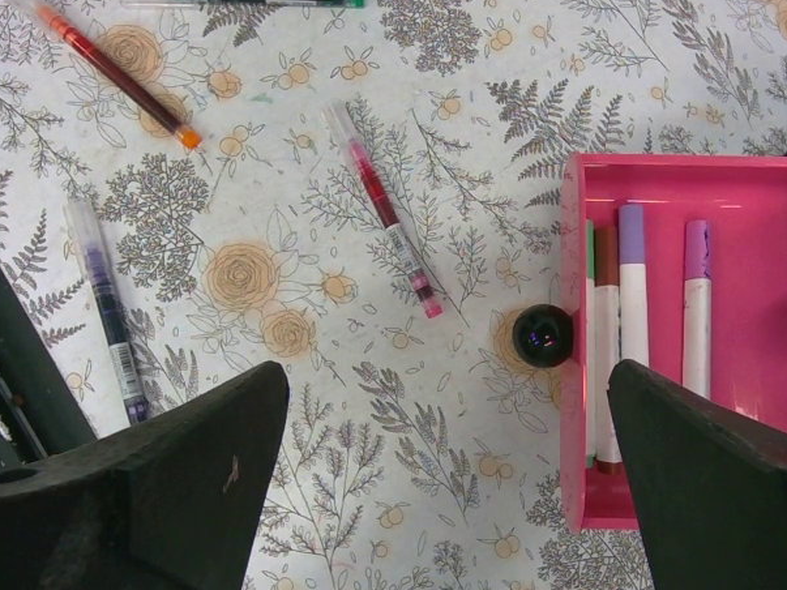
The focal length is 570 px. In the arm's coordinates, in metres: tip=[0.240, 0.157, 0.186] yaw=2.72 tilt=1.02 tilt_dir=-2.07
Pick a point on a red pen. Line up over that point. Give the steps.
Red pen: at (336, 114)
Spot straight below the gripper: (408, 379)
Error right in the image: about -0.045 m
Error up in the image: about 0.155 m
Image right, in the arm's axes = (cos(yaw), sin(yaw)) = (cos(2.72), sin(2.72)) = (-0.912, 0.409)
Image up, in the arm's axes = (-sin(yaw), cos(yaw)) = (-0.409, -0.912)
Move = error right * image right + error up * image up = -0.045 * (-0.912, 0.409) + 0.155 * (-0.409, -0.912) = (-0.022, -0.160) m
New position = tip + move = (0.240, 0.157) + (-0.022, -0.160) = (0.218, -0.003) m
Length of the move = sqrt((-0.022)^2 + (-0.160)^2) = 0.162 m
Lined up to begin with (within 0.02 m)? 0.162 >= 0.02, so no
